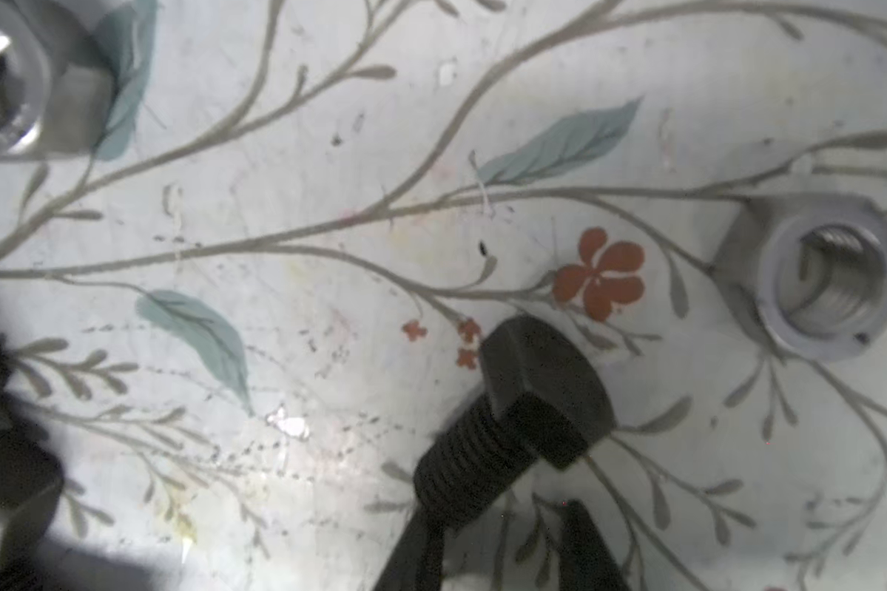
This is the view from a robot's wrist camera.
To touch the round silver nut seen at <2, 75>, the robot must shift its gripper 8.2 cm to the left, 7.4 cm up and 2.5 cm forward.
